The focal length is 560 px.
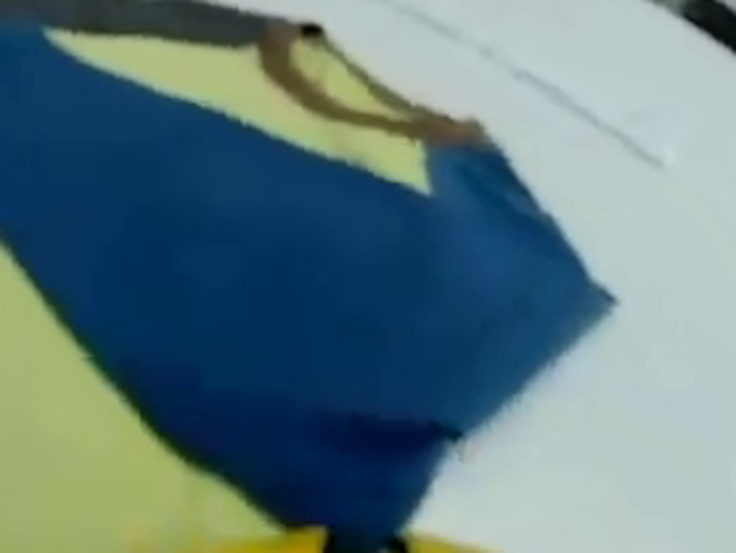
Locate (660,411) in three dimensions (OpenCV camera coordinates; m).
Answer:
(0.109, 0.050, 0.183)

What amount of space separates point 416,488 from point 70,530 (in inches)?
3.46

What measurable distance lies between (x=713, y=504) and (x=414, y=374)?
0.12 m

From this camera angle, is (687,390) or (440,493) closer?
(440,493)

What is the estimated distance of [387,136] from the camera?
252 millimetres

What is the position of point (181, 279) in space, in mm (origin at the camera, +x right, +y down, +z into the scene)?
(-59, 1, 170)

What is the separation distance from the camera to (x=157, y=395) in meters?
0.14

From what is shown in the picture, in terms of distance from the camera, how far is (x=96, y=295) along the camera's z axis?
0.521 ft

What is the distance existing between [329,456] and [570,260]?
0.446 ft

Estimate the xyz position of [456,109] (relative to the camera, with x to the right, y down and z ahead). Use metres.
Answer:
(0.050, -0.092, 0.297)

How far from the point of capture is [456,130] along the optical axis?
0.27m

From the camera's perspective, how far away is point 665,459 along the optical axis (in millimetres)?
168

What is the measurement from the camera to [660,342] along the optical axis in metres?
0.21

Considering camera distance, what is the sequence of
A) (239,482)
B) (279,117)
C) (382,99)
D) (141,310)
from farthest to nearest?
(382,99), (279,117), (141,310), (239,482)

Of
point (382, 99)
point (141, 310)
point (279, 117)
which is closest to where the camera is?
point (141, 310)

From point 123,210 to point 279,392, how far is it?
0.297 ft

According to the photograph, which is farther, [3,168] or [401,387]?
[3,168]

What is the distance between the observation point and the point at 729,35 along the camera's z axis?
2386mm

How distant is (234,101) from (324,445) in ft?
0.57

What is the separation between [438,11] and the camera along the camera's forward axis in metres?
0.41

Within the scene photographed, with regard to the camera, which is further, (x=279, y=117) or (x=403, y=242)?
(x=279, y=117)

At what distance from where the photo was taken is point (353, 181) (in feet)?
0.72
